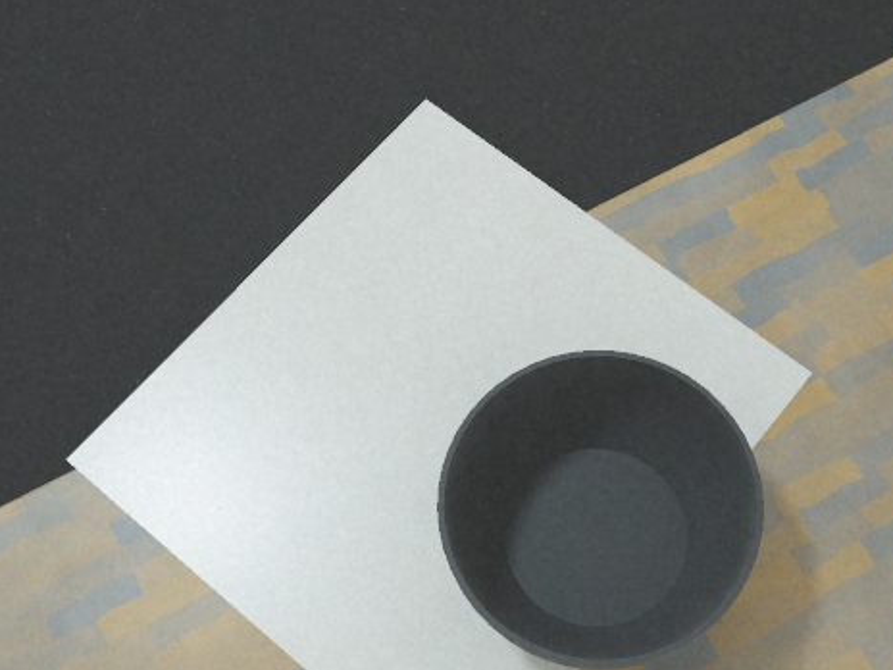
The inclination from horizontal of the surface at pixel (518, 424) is 65°.
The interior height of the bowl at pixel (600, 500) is 6.5 centimetres.
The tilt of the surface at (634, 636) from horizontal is 54°.
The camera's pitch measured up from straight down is 24°.
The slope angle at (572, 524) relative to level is 0°.
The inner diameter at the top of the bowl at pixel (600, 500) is 14.3 centimetres.
